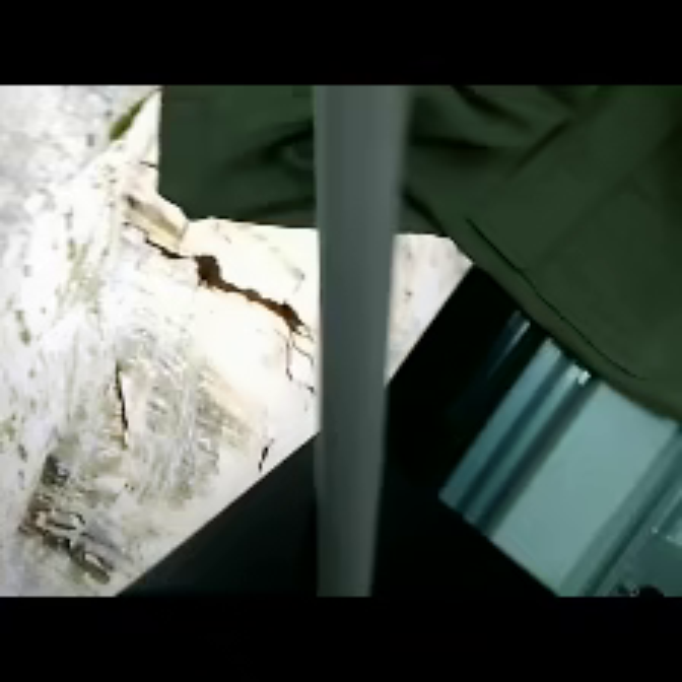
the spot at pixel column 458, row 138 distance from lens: 15.6 inches
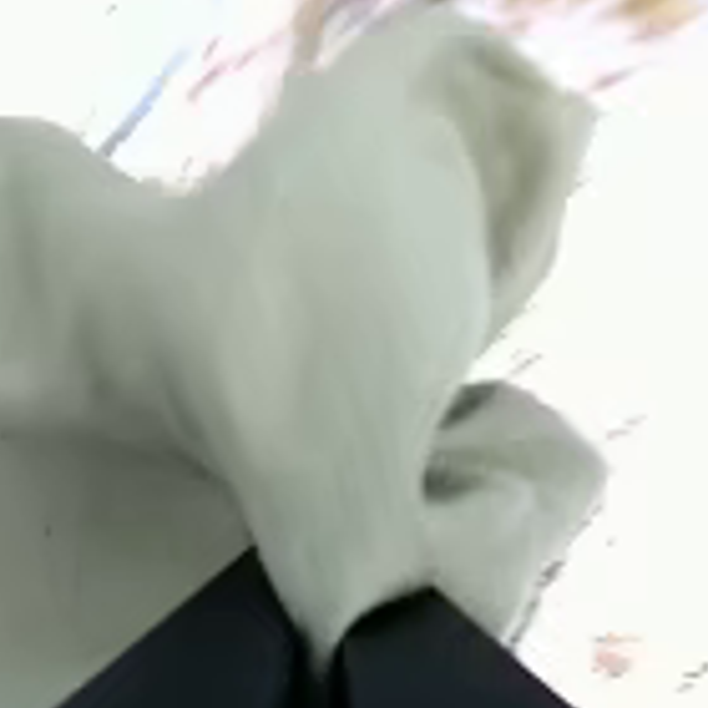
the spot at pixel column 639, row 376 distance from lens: 19.2 inches
